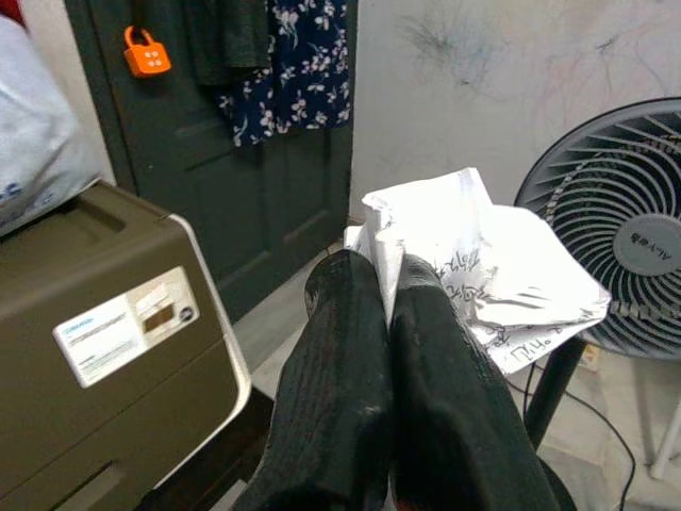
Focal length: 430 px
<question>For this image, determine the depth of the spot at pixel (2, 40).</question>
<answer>14.4 in</answer>
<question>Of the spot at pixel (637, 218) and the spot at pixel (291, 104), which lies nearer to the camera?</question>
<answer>the spot at pixel (637, 218)</answer>
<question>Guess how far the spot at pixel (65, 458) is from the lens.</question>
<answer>11.7 in</answer>
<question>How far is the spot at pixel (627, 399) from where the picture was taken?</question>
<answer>40.7 in</answer>
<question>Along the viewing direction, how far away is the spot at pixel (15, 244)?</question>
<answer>14.0 in</answer>
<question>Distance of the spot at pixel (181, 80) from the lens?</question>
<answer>33.0 in</answer>
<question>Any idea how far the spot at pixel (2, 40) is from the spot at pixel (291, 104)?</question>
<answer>28.2 in</answer>
